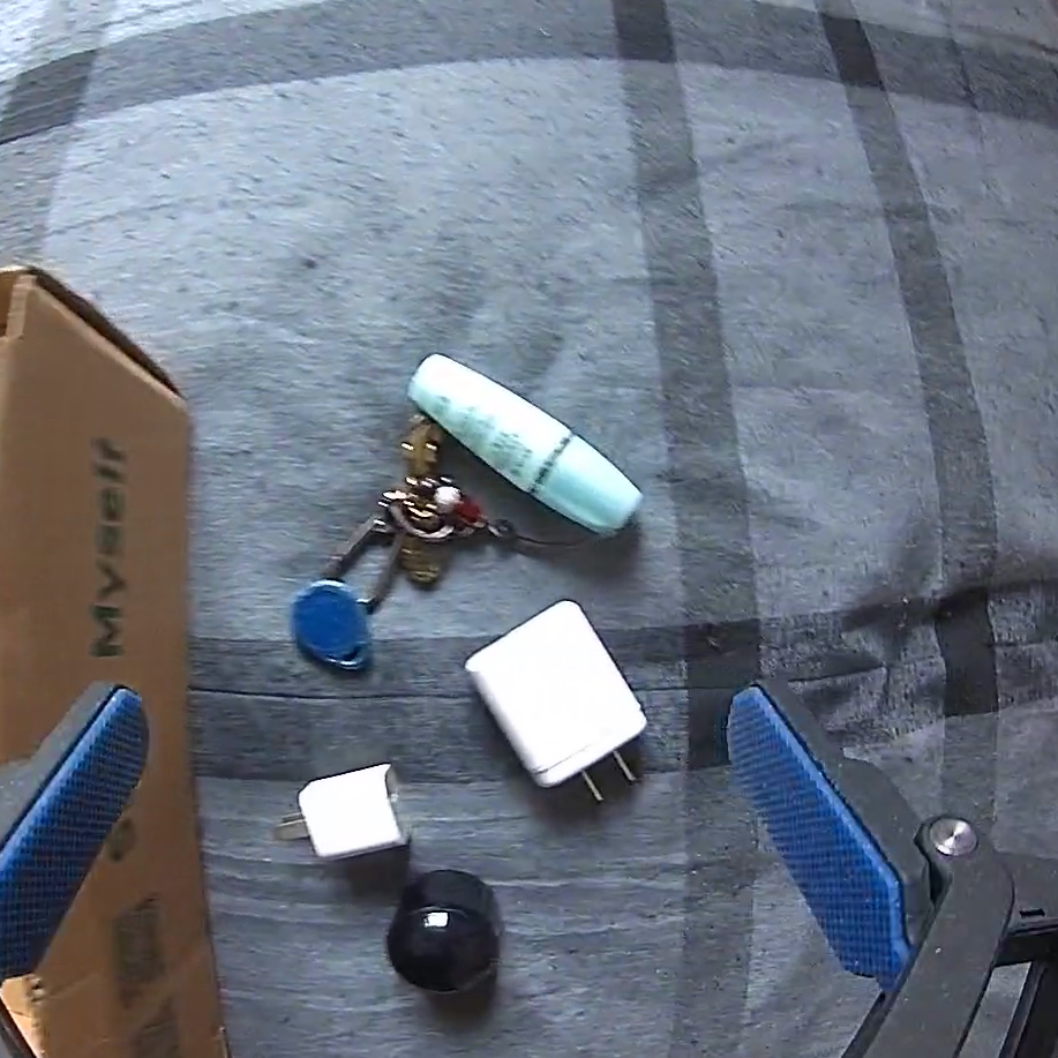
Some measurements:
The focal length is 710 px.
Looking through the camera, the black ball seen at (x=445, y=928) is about 0.20 m away.
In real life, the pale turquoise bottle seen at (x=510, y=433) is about 0.09 m long.
